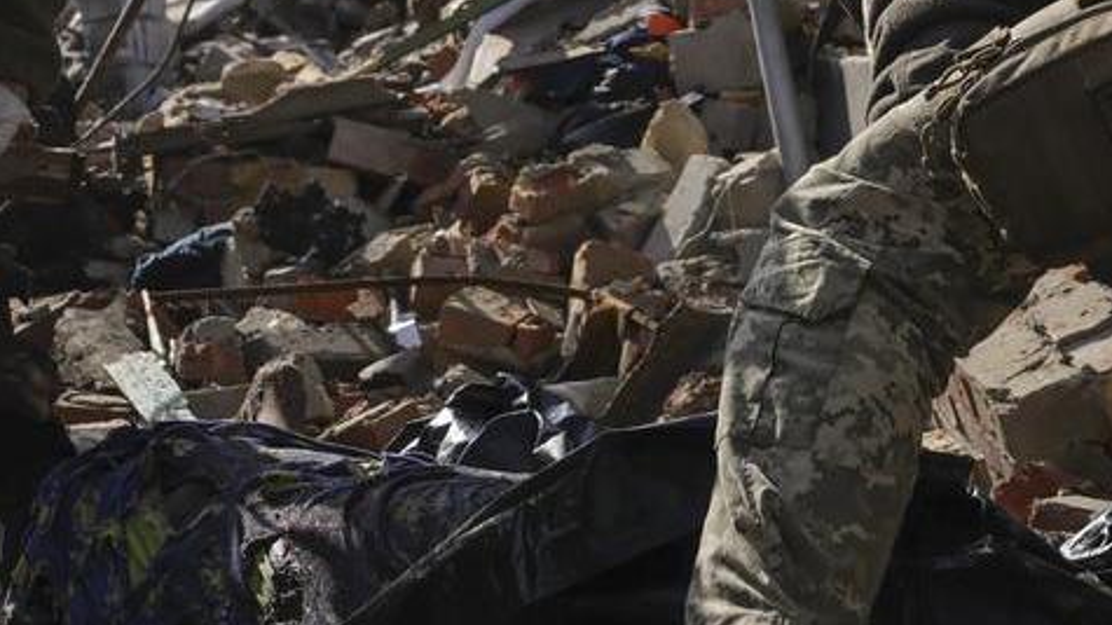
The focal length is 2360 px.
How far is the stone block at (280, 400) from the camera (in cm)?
477.3
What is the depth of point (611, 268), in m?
5.723
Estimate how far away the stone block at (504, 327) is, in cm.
525.0
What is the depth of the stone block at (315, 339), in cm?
536.3
